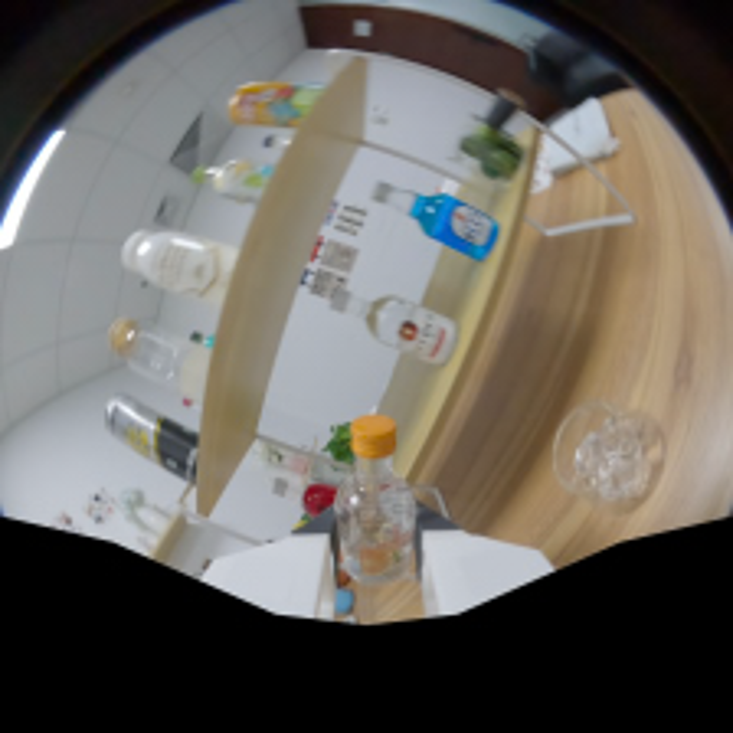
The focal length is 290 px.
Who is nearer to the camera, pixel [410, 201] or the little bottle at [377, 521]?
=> the little bottle at [377, 521]
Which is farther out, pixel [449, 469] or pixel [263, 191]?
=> pixel [449, 469]
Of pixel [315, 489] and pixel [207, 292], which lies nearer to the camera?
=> pixel [207, 292]
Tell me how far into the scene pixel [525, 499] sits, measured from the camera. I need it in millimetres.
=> 256 millimeters
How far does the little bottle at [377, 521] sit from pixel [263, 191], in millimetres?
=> 203 millimeters
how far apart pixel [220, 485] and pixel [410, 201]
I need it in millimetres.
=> 338 millimeters
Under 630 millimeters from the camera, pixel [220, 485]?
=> yes
